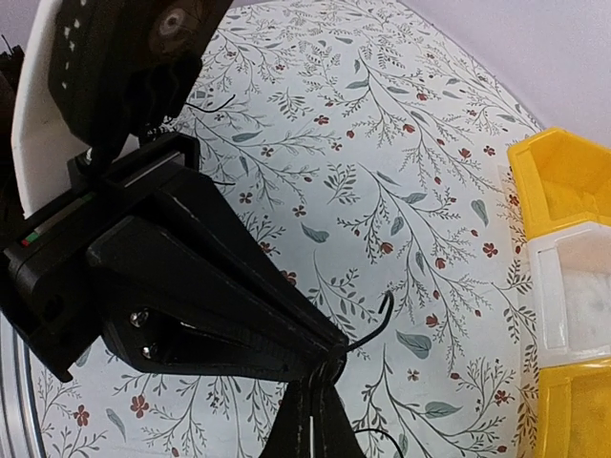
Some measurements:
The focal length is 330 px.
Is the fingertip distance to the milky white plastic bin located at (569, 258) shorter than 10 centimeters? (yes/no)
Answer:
no
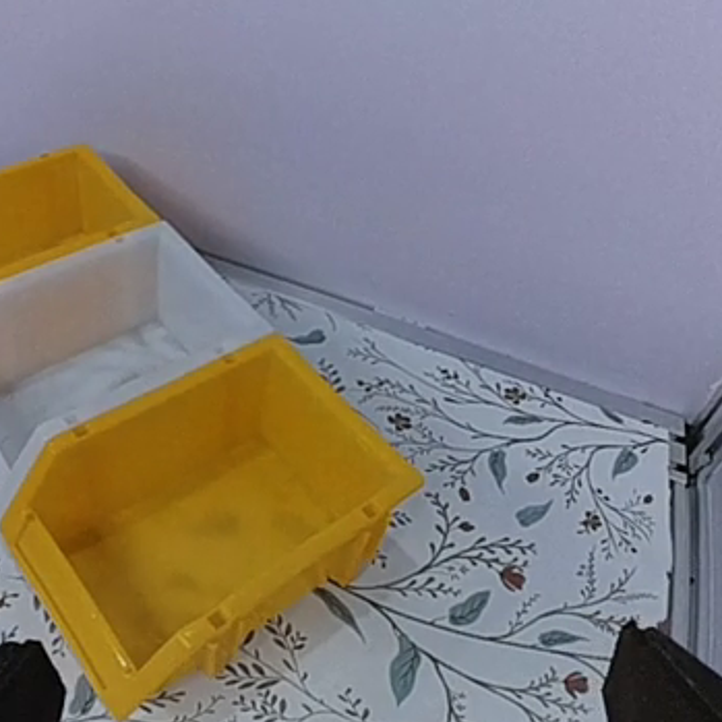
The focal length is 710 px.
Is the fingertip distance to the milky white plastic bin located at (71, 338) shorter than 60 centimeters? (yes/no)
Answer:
yes
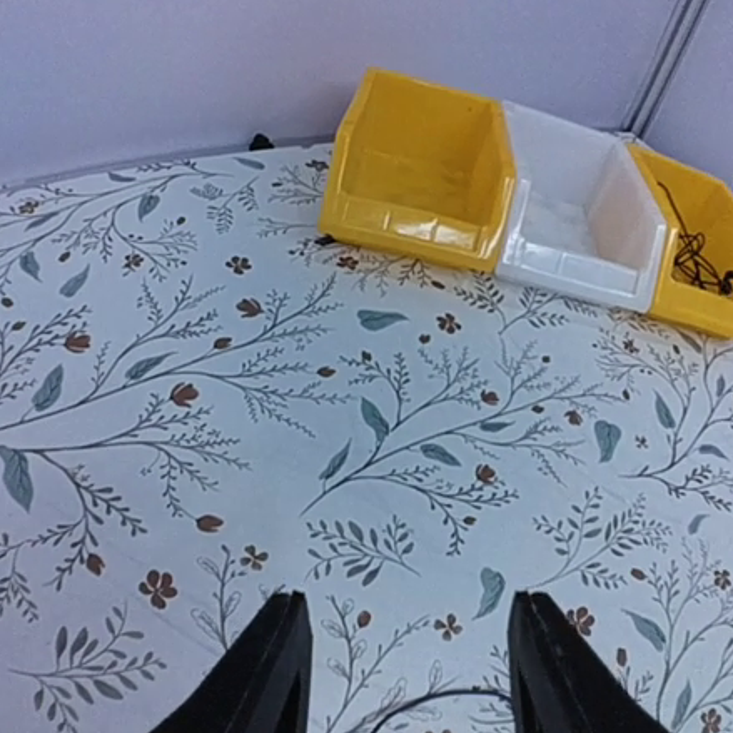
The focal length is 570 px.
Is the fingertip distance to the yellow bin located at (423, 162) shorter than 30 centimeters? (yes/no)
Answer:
no
